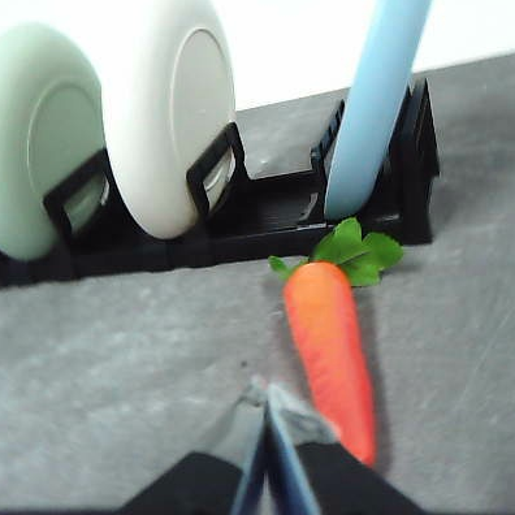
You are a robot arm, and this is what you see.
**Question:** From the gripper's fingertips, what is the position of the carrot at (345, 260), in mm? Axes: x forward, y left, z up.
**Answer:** (239, -49, 41)

